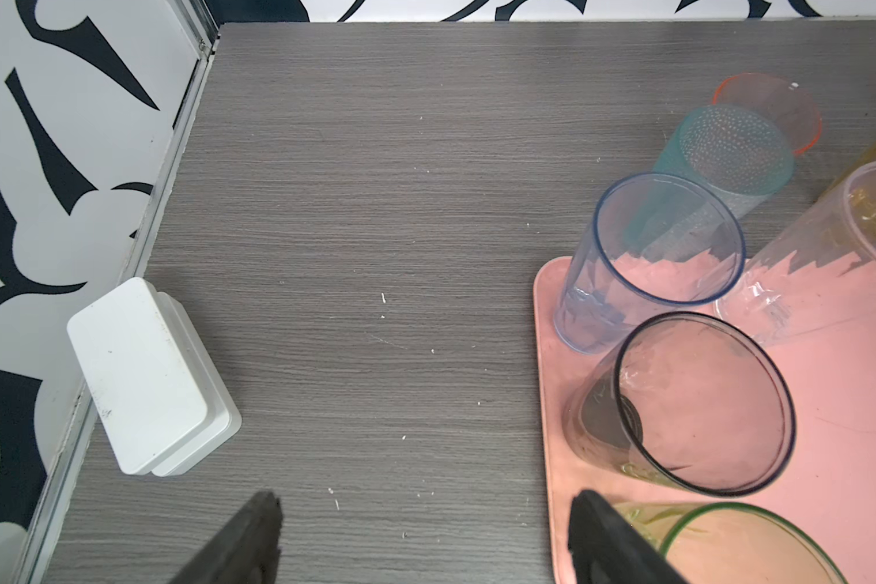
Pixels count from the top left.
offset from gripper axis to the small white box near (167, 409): Left 7 inches / down 4 inches
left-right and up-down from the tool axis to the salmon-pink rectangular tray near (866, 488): Right 13 inches / down 7 inches
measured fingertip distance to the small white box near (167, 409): 11 inches
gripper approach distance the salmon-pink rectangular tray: 5 inches
